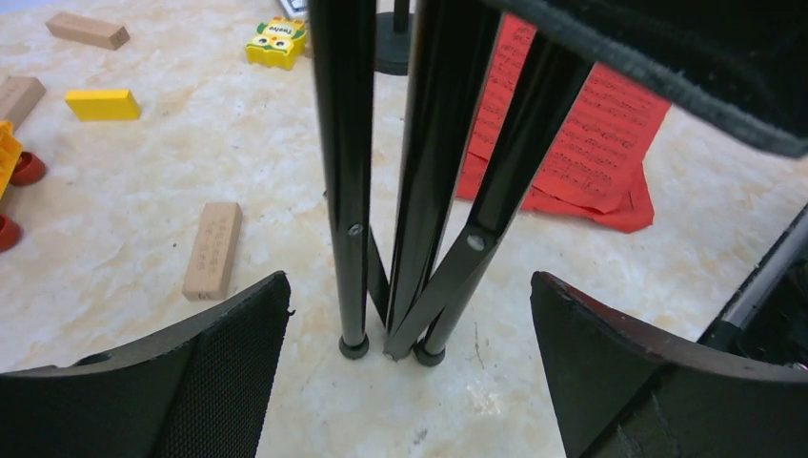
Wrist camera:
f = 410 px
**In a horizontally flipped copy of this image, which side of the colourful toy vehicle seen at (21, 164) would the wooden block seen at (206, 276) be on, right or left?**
left

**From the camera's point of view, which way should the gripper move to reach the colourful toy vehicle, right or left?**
left

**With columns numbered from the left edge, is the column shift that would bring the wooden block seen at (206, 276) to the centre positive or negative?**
positive

